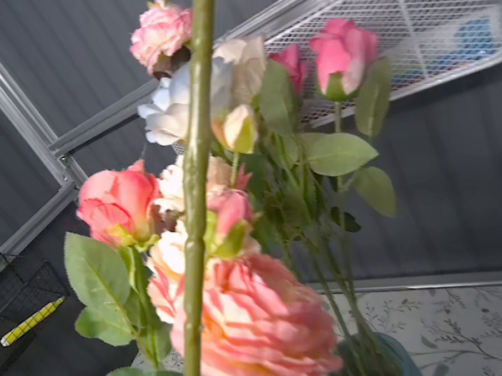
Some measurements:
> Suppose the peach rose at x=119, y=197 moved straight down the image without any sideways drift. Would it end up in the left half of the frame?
yes
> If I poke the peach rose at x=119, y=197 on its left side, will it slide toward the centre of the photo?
yes
